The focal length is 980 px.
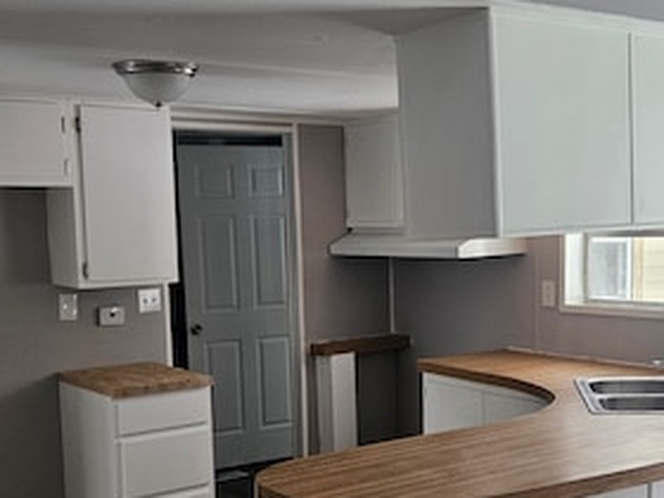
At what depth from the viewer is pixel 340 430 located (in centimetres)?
553

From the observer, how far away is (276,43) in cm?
288

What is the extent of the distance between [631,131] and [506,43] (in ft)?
1.98

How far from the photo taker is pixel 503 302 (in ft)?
16.1

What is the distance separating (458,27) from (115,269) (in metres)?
2.43

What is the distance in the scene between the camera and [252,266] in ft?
20.3

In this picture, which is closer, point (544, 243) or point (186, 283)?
point (544, 243)

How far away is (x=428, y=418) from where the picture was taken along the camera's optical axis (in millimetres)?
4451

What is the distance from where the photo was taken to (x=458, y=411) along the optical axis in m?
4.29

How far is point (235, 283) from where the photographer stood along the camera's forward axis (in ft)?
20.0

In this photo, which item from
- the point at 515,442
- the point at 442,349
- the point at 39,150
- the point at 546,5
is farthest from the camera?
the point at 442,349

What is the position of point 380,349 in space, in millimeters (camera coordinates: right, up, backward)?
(289, -595, -5701)

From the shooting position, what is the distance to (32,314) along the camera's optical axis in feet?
14.8

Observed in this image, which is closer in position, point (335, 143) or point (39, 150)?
point (39, 150)

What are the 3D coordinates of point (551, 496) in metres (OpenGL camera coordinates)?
(0.56, -0.63, -2.40)

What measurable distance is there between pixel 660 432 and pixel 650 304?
1.26 metres

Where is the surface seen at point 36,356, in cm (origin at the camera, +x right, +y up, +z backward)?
(-133, -50, -451)

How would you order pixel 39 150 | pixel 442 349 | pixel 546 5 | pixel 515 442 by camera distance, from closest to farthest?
pixel 546 5, pixel 515 442, pixel 39 150, pixel 442 349

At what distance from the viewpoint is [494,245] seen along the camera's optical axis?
4791 mm

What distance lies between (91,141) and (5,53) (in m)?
1.26

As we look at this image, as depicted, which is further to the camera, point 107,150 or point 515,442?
point 107,150

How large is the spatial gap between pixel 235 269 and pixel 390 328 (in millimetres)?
1044

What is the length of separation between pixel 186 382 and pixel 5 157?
1.19 meters
